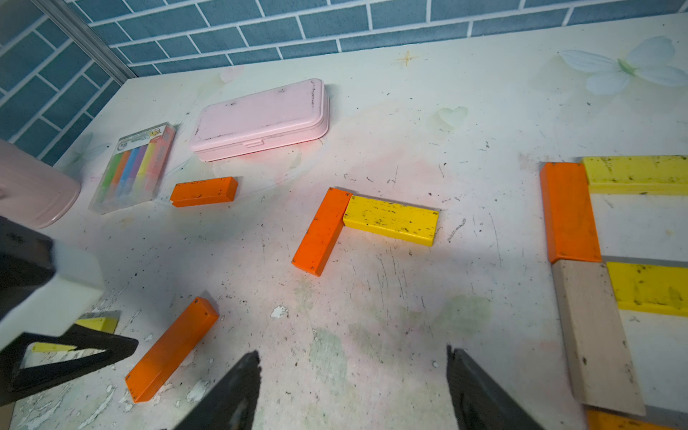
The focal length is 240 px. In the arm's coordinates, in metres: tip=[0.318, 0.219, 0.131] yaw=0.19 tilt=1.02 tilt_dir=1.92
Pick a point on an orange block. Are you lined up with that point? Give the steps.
Orange block: at (187, 330)
Spot straight below the gripper: (385, 369)
Gap right in the picture ≈ -0.185 m
Gap up in the picture ≈ 0.028 m
Picture right, in the arm's axes = (cos(yaw), sin(yaw)) = (cos(0.19), sin(0.19)) = (0.982, 0.189)
Picture up, in the arm's axes = (-sin(yaw), cos(yaw)) = (-0.189, 0.982)
Move = gap right × picture right + gap up × picture up = -0.185 × (0.982, 0.189) + 0.028 × (-0.189, 0.982) = (-0.187, -0.007) m
Goal = tip + move = (0.318, 0.219) + (-0.187, -0.007) = (0.131, 0.212) m
Distance to move = √((-0.187)² + (-0.007)²) = 0.187 m
Lined up (within 0.02 m)? 0.187 ≥ 0.02, so no
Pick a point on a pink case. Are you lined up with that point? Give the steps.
Pink case: at (280, 117)
Spot straight below the gripper: (385, 369)
Gap right in the picture ≈ -0.114 m
Gap up in the picture ≈ 0.270 m
Picture right, in the arm's axes = (cos(yaw), sin(yaw)) = (cos(0.19), sin(0.19)) = (0.982, 0.189)
Picture up, in the arm's axes = (-sin(yaw), cos(yaw)) = (-0.189, 0.982)
Move = gap right × picture right + gap up × picture up = -0.114 × (0.982, 0.189) + 0.270 × (-0.189, 0.982) = (-0.163, 0.244) m
Goal = tip + move = (0.318, 0.219) + (-0.163, 0.244) = (0.155, 0.463) m
Distance to move = √((-0.163)² + 0.244²) = 0.293 m
Lined up (within 0.02 m)? 0.293 ≥ 0.02, so no
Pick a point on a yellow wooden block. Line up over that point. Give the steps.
Yellow wooden block: at (617, 175)
Spot straight below the gripper: (385, 369)
Gap right in the picture ≈ 0.209 m
Gap up in the picture ≈ 0.134 m
Picture right, in the arm's axes = (cos(yaw), sin(yaw)) = (cos(0.19), sin(0.19)) = (0.982, 0.189)
Picture up, in the arm's axes = (-sin(yaw), cos(yaw)) = (-0.189, 0.982)
Move = gap right × picture right + gap up × picture up = 0.209 × (0.982, 0.189) + 0.134 × (-0.189, 0.982) = (0.180, 0.171) m
Goal = tip + move = (0.318, 0.219) + (0.180, 0.171) = (0.498, 0.390) m
Distance to move = √(0.180² + 0.171²) = 0.248 m
Lined up to begin with (within 0.02 m)? 0.248 ≥ 0.02, so no
